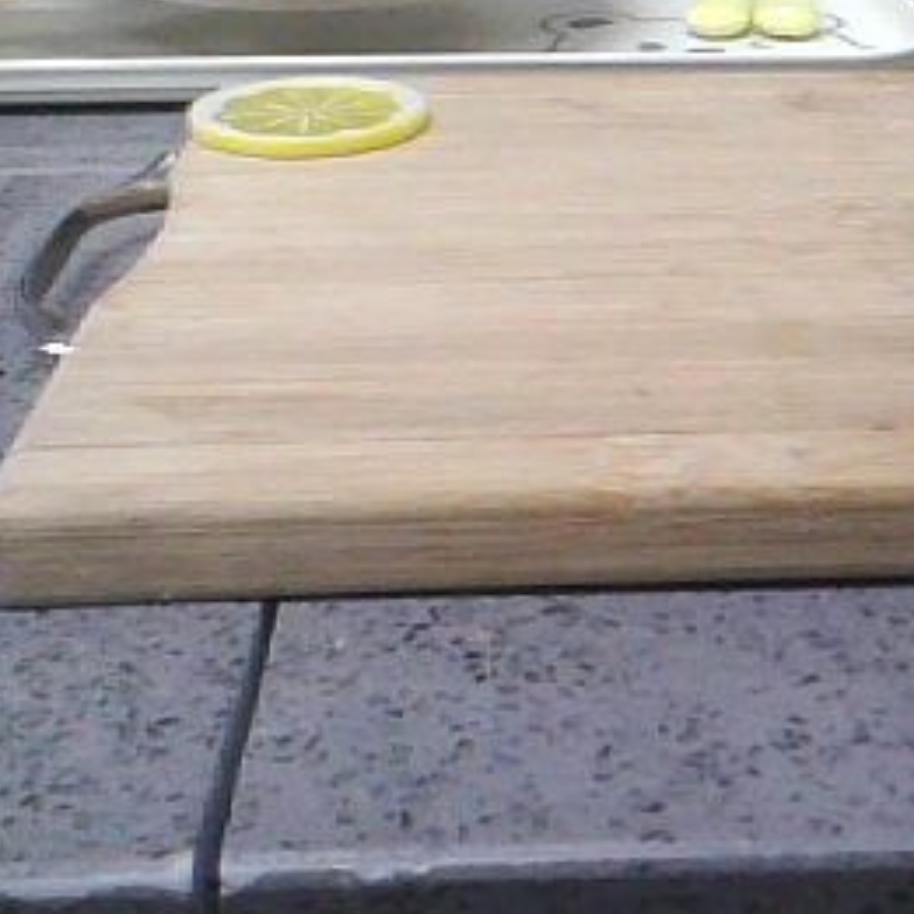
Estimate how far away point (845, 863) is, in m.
0.208
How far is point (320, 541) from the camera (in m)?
0.252
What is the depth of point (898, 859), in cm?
20.9
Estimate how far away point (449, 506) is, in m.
0.253
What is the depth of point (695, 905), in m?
0.210
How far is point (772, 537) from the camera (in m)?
0.256
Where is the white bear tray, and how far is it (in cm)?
(688, 12), 56.3 cm
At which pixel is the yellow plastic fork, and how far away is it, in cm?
(719, 12), 56.1 cm
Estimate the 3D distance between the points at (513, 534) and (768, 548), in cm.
3.8
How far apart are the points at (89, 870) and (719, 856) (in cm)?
7.5
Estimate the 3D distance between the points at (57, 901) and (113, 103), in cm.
32.9
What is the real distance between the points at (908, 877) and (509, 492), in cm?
8.1
